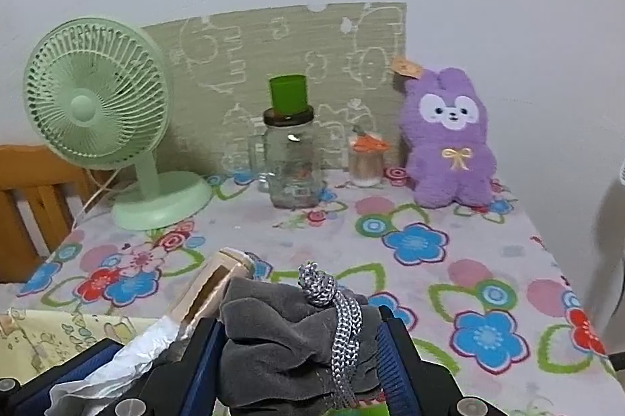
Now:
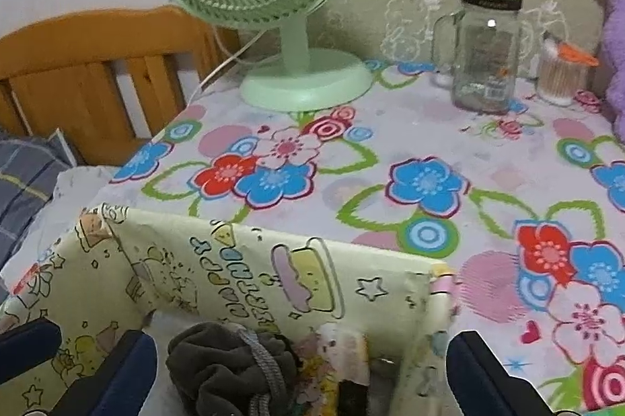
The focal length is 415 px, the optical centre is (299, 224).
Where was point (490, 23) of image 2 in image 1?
[290, 137]
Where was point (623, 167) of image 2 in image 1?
[416, 228]
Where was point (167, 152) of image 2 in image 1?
[57, 270]
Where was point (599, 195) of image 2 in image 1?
[386, 256]
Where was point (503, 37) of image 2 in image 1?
[306, 143]
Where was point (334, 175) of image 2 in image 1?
[172, 276]
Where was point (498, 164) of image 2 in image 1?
[298, 249]
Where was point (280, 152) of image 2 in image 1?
[136, 264]
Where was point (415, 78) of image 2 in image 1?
[246, 187]
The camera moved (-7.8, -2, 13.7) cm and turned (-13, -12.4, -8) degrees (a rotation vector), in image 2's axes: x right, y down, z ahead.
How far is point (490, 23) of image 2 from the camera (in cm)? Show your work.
Match in image 1: (290, 137)
Lens distortion: too large to triangulate
Estimated depth ≈ 36.8 cm
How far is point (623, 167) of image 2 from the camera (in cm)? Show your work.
Match in image 1: (416, 228)
Lens distortion: too large to triangulate
Estimated depth ≈ 34.4 cm
